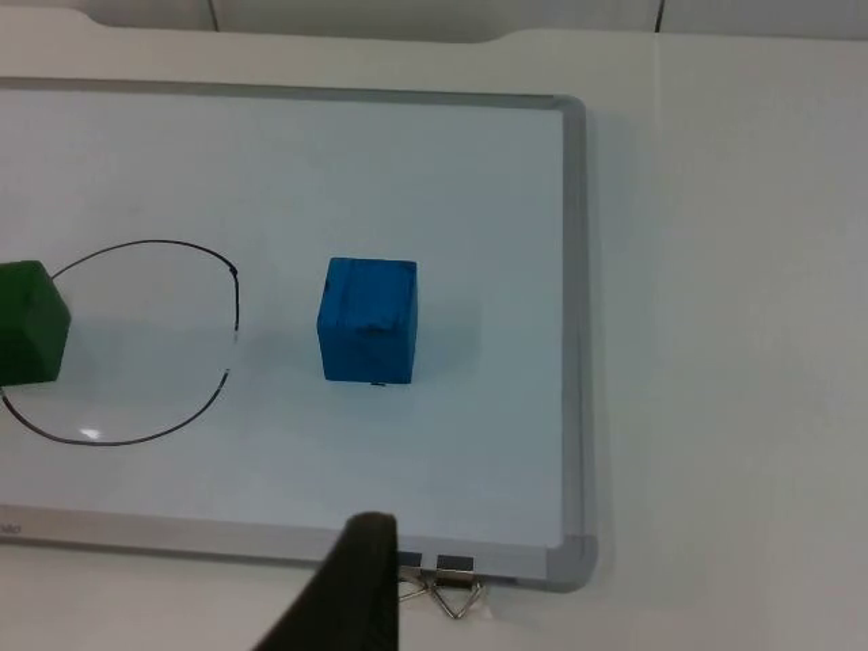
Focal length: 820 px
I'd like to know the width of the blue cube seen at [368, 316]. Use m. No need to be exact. roughly 0.05 m
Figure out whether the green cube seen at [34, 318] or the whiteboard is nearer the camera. The green cube is nearer.
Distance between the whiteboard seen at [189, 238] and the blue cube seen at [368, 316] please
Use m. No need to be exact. About 0.18 m, straight-line.
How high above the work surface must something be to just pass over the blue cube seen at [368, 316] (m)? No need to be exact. It reaches 0.06 m.
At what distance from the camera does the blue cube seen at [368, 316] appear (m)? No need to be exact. 0.43 m from the camera.
